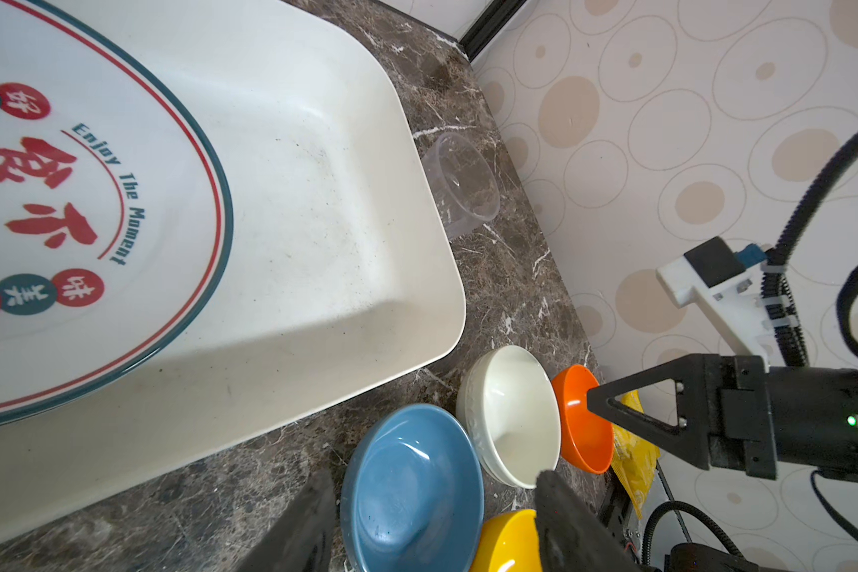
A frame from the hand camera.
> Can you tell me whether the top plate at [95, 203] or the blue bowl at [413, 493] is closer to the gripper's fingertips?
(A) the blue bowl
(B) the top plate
A
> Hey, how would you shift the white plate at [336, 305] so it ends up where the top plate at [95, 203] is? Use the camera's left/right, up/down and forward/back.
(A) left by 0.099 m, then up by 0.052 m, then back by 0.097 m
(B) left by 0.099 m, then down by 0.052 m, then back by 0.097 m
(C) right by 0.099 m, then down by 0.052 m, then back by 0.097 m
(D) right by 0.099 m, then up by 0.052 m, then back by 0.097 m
A
